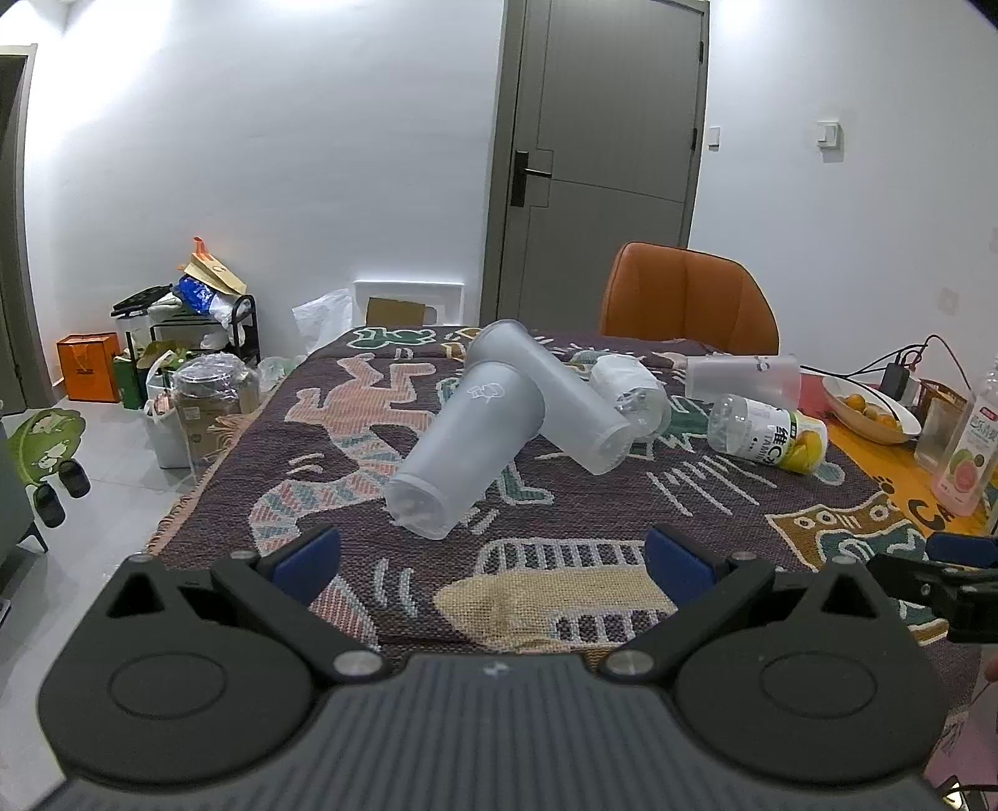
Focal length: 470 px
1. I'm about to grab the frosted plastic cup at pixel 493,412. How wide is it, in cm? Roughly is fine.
6
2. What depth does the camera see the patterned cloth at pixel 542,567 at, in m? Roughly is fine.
0.30
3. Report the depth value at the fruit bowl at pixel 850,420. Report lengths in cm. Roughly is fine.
55
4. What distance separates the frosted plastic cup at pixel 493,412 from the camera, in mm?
357
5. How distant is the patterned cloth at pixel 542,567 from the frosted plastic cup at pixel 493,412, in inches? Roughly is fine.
5
